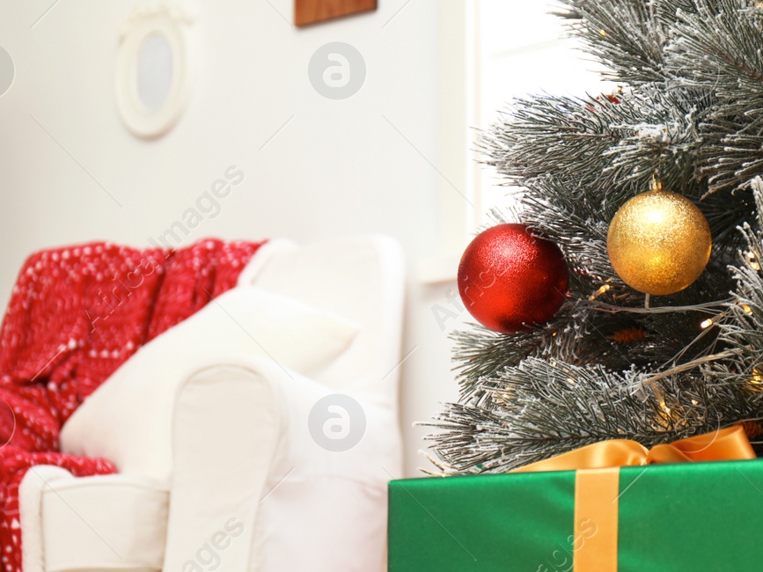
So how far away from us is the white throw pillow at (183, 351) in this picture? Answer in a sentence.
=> The range from the camera to the white throw pillow at (183, 351) is 2.368 m.
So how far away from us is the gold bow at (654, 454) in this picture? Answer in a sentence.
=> The range from the camera to the gold bow at (654, 454) is 1.105 m.
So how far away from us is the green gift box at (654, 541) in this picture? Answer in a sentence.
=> The range from the camera to the green gift box at (654, 541) is 1.038 m.
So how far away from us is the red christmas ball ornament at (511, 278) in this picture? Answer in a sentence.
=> The range from the camera to the red christmas ball ornament at (511, 278) is 1.325 m.
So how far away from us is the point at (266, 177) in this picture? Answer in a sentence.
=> The range from the camera to the point at (266, 177) is 2.846 m.
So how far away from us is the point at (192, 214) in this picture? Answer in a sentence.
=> The range from the camera to the point at (192, 214) is 2.942 m.
